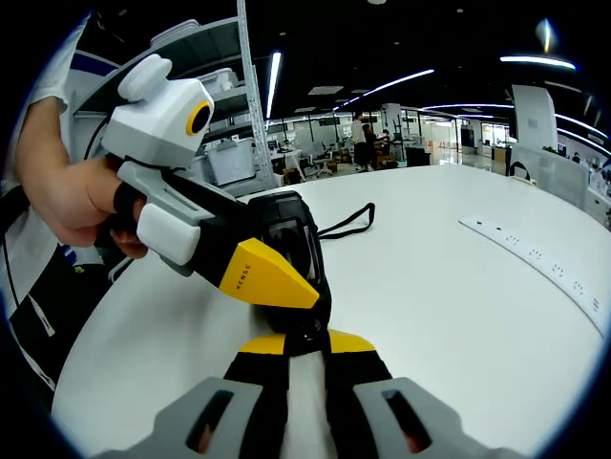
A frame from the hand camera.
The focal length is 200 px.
What's the camera's distance to the spot at (293, 356)? I need it in m. Round it. Number only.
0.11
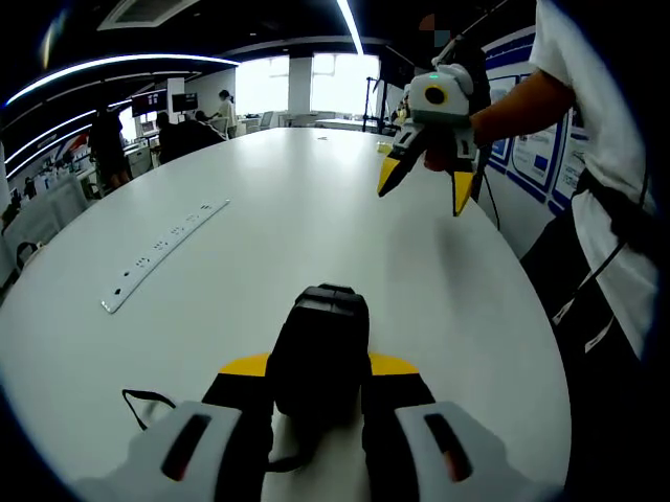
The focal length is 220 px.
What's the camera's distance to the spot at (467, 230)? I need it in m. Round it. Number only.
0.37
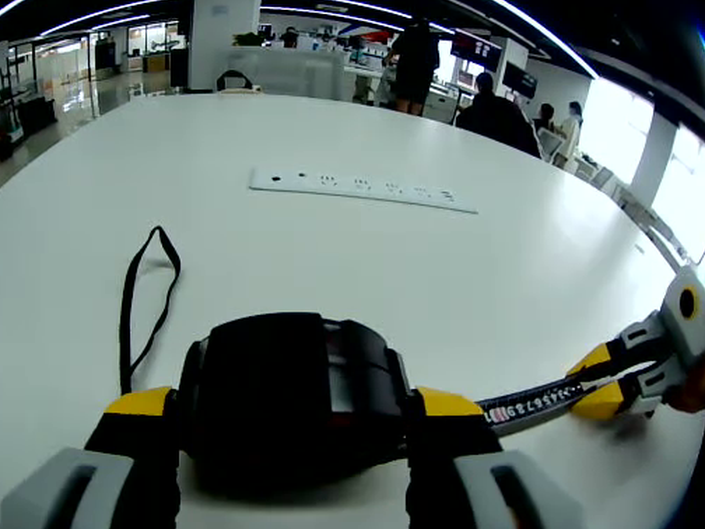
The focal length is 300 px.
What's the camera's distance to the spot at (239, 32)? I need it in m. Round it. Number only.
3.43
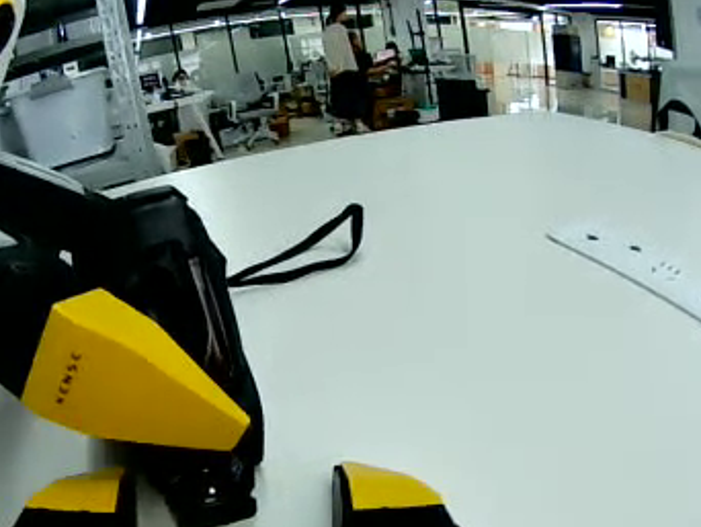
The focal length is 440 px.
What's the camera's distance to the spot at (322, 353)? I need it in m. Round it. Number only.
0.19
